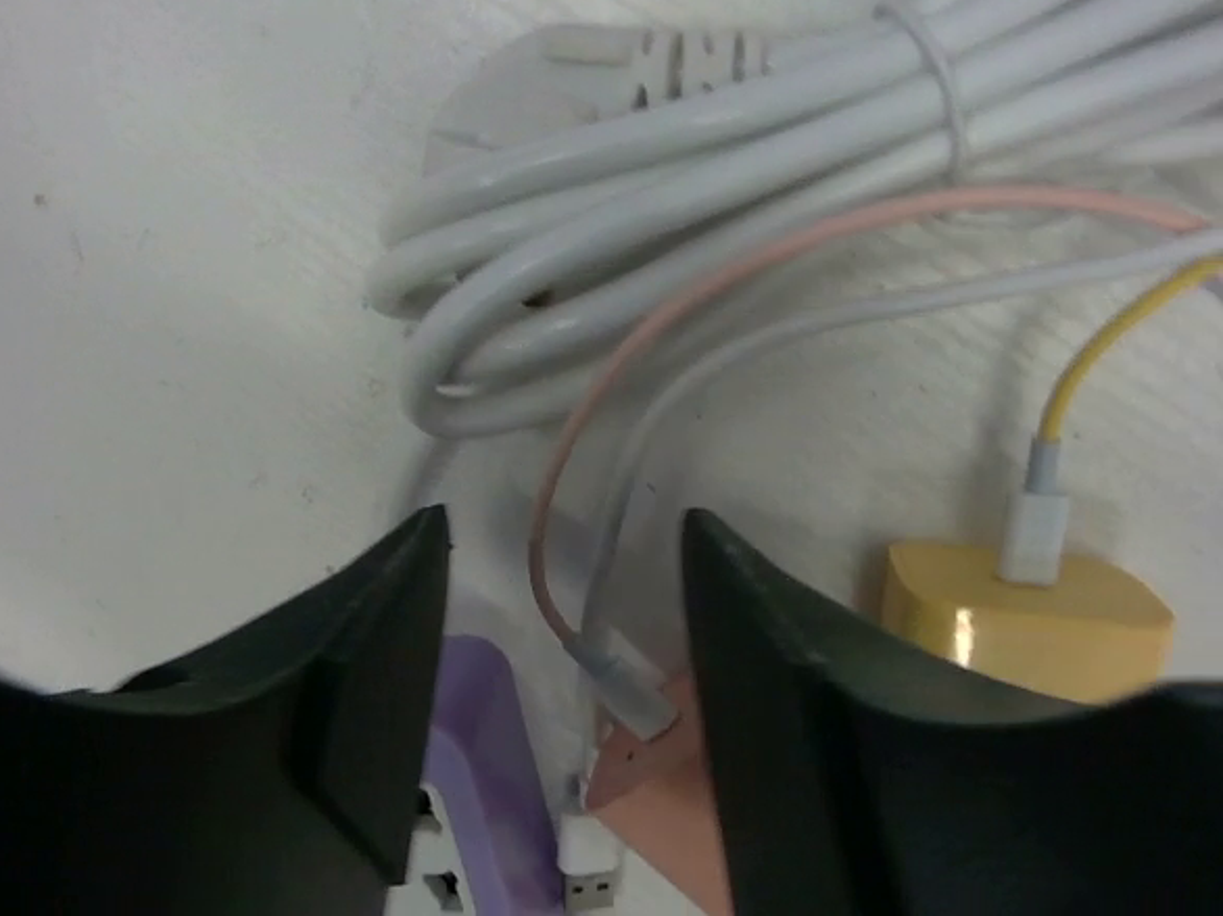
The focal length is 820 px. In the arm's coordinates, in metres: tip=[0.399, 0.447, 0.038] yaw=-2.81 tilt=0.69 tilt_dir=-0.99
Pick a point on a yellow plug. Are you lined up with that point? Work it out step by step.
Yellow plug: at (1086, 639)
Where the gripper would land, going straight down: (582, 498)
Error right in the picture: about 0.086 m
Error up in the picture: about -0.011 m
Picture right, in the arm's axes = (cos(yaw), sin(yaw)) = (cos(-2.81), sin(-2.81)) = (-0.946, -0.326)
Picture up, in the arm's axes = (-sin(yaw), cos(yaw)) = (0.326, -0.946)
Move = error right * picture right + error up * picture up = 0.086 * (-0.946, -0.326) + (-0.011) * (0.326, -0.946) = (-0.085, -0.018) m
Target = tip + move = (0.399, 0.447) + (-0.085, -0.018) = (0.314, 0.429) m
Distance to move = sqrt((-0.085)^2 + (-0.018)^2) = 0.087 m
Lined up (within 0.02 m)? 0.087 >= 0.02, so no
